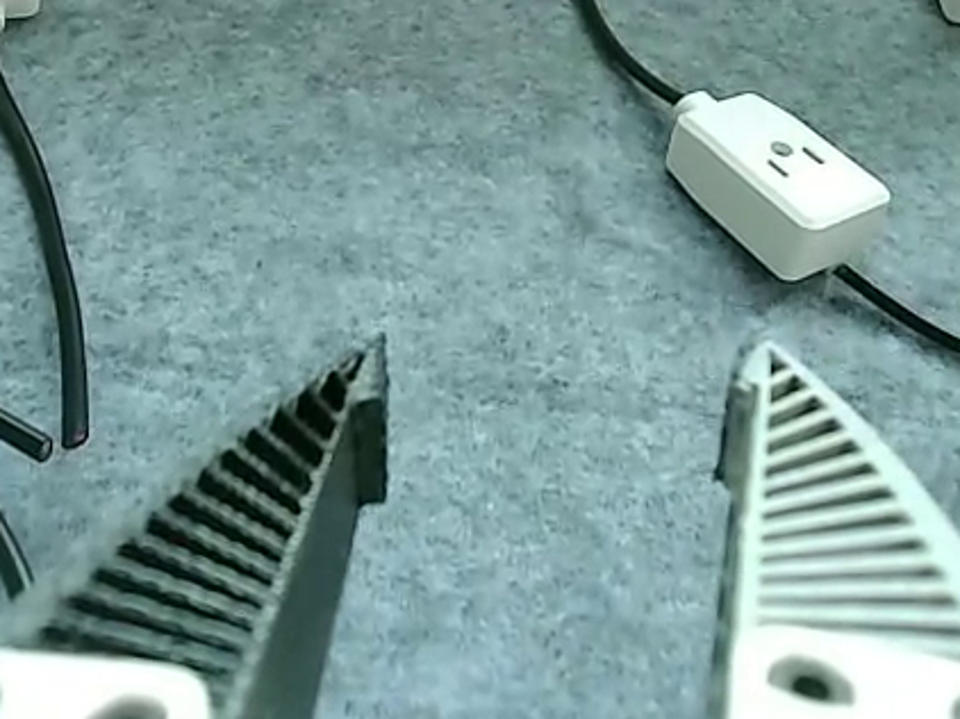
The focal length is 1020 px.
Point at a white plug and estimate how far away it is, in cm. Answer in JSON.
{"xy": [765, 176], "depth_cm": 24.2}
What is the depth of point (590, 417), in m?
0.220
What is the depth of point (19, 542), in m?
0.186
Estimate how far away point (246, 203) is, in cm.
24.4
